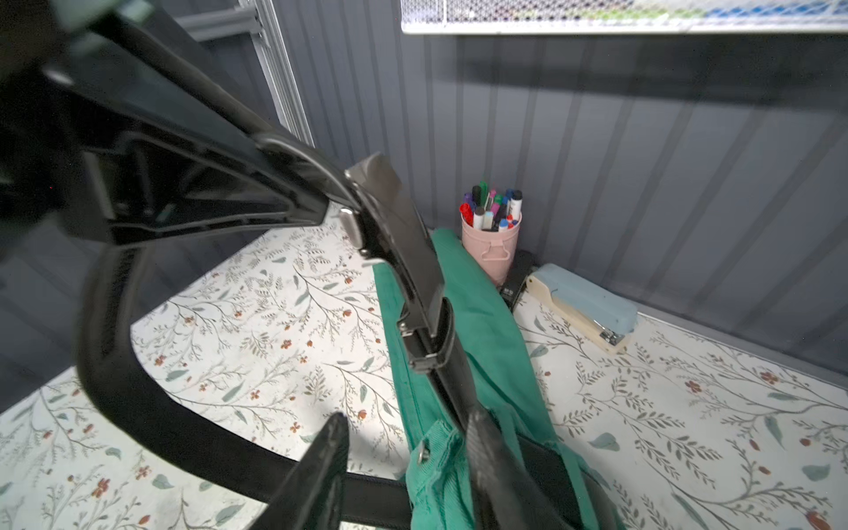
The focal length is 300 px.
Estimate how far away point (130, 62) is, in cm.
8.7
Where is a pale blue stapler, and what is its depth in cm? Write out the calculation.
Pixel: (602, 315)
Endpoints: (570, 324), (591, 282)
Apparent span = √((591 - 570)² + (324 - 282)²) = 47 px
Actual span ≈ 6.6 cm
Depth = focal length × actual span / apparent span = 300 × 6.6 / 47 = 42.1 cm
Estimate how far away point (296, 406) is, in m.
0.404
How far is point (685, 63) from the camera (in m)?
0.313
